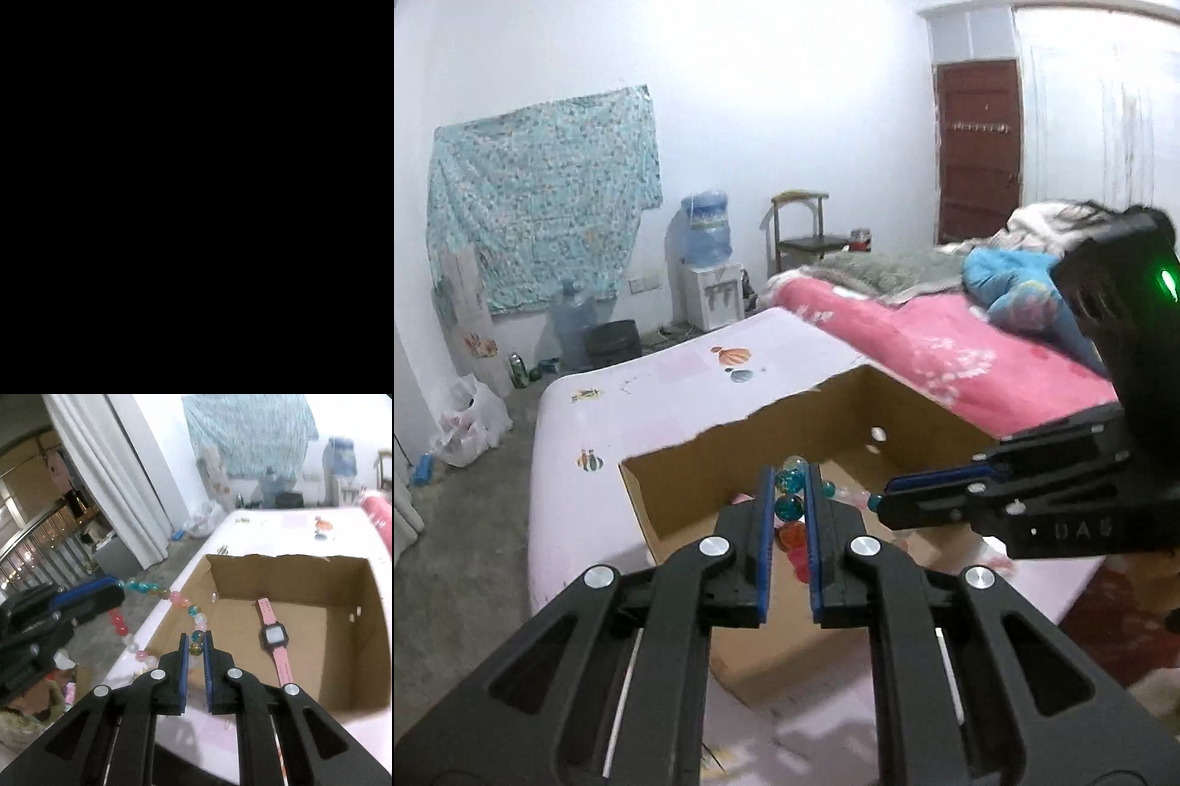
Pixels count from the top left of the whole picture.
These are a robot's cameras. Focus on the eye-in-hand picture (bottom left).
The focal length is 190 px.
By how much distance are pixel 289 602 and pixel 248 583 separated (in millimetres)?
90

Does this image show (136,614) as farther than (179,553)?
No

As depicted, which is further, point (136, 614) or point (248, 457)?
point (248, 457)

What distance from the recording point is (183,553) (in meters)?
1.590

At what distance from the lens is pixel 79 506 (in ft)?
5.724

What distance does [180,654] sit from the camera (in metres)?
0.096

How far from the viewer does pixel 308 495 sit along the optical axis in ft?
4.860

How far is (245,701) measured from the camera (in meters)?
0.060

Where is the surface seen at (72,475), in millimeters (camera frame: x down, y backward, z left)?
(-1214, -1359, 1295)

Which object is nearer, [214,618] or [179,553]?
[214,618]

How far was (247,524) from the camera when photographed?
614mm

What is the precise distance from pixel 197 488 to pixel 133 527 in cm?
88.2

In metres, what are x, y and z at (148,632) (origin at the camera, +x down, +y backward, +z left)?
(0.099, -0.414, 0.111)

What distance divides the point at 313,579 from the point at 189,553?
1339 millimetres

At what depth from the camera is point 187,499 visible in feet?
5.482

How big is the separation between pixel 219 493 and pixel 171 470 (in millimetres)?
584

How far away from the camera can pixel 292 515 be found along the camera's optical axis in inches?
22.38

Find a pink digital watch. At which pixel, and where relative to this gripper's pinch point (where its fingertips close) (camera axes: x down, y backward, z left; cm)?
(275, 635), offset (3.6, -15.2, -13.1)
